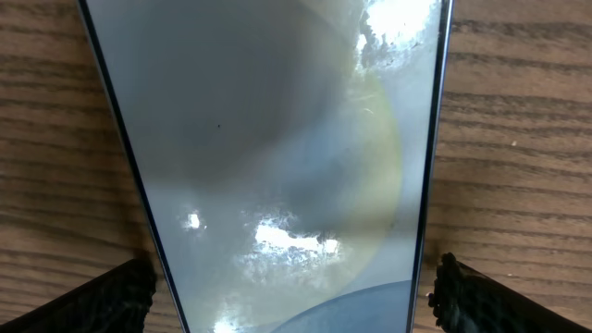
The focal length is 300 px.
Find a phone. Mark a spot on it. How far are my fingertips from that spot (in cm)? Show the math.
Where the fingertips would meet: at (294, 273), depth: about 9.5 cm
Phone: at (274, 93), depth: about 7.5 cm
Ahead = object depth - fingertip depth = 7.5 - 9.5 = -2.0 cm
Right of the fingertips: about -0.5 cm
Down from the fingertips: about -5.2 cm
Total distance = sqrt(ahead^2 + right^2 + down^2) = sqrt((-2.0)^2 + (-0.5)^2 + (-5.2)^2) = 5.6 cm
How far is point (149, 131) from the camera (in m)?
0.078
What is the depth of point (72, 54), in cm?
7.0
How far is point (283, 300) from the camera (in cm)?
10.2
